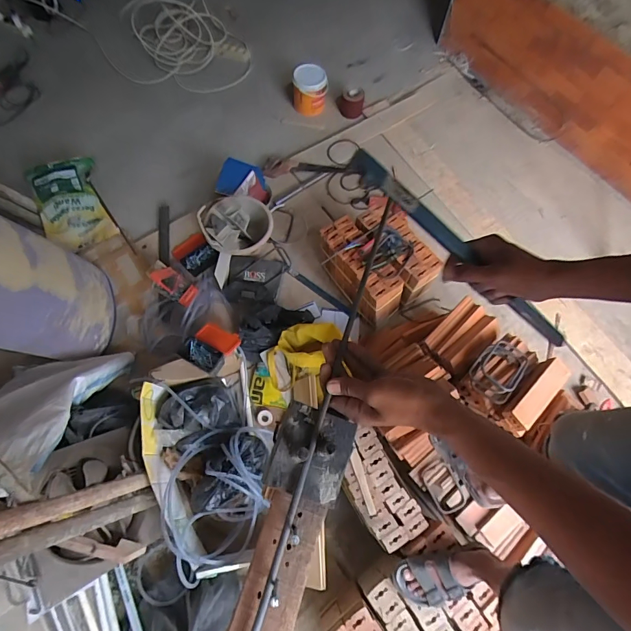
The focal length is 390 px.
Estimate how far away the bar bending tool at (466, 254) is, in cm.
48.6
